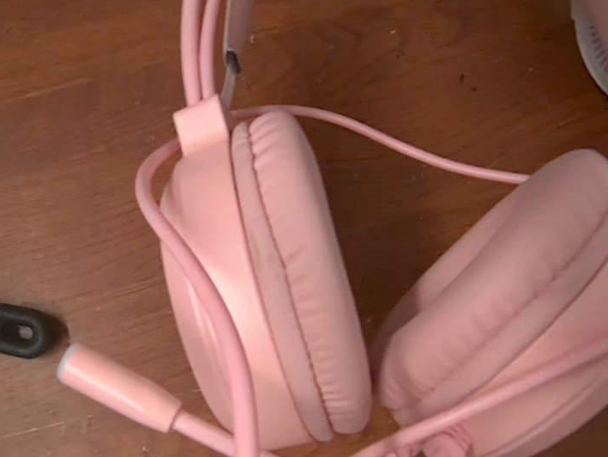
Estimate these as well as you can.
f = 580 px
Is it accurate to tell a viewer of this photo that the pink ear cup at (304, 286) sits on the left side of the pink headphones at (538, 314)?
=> yes
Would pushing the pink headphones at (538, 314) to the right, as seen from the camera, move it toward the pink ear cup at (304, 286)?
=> no
